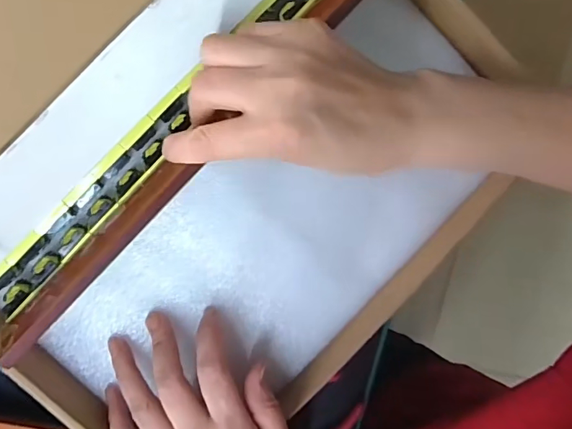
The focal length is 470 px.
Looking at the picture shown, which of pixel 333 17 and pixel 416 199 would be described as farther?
pixel 416 199

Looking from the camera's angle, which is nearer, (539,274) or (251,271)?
(251,271)

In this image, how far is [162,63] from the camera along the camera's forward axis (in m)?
0.270

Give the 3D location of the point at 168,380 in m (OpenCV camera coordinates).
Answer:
(-0.069, 0.097, 0.278)

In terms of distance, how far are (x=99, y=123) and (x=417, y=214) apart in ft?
0.684

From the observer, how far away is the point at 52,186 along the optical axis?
10.61 inches

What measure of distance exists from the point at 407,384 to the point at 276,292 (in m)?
0.321

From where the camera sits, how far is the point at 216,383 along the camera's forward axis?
10.95 inches

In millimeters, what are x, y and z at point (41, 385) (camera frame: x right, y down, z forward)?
(-148, 103, 284)

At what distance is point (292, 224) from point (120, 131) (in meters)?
0.122

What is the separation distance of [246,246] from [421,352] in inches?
13.34

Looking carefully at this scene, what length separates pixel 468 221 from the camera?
1.049ft

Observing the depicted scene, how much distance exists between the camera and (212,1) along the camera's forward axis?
0.874ft

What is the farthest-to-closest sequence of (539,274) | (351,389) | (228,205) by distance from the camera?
(539,274), (351,389), (228,205)

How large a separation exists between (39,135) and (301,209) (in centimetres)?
16.1

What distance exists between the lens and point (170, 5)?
0.846 ft

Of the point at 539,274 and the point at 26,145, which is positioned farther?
the point at 539,274

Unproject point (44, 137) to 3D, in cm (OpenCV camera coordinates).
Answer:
(-13.2, -4.2, 25.4)

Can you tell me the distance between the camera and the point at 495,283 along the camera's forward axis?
0.844 metres

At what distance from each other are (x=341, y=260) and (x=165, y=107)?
0.498 feet

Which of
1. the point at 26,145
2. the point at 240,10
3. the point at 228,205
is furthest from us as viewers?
the point at 228,205

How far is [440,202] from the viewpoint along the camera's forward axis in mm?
321

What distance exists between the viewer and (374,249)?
0.324 meters
